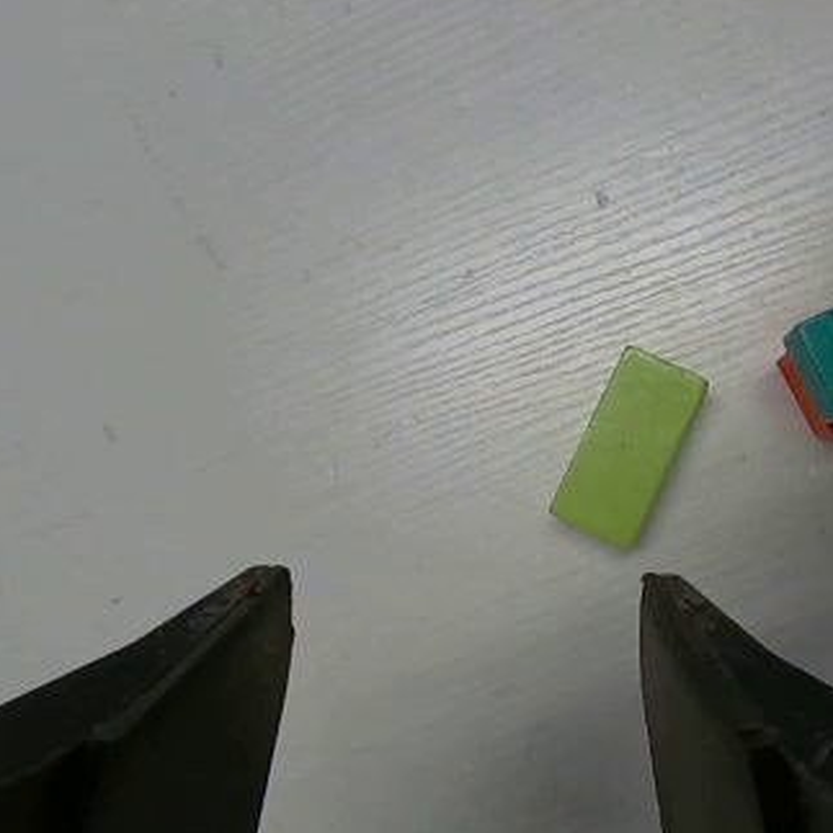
Would the lime green block located at (651, 401) make it through a 1 centimeter-wide passage? Write 1 for yes and 0 for no.

0

Let me know the depth of the lime green block located at (651, 401). Measure in cm.

27 centimeters

How much length does the lime green block located at (651, 401) have (cm)?

5 centimeters

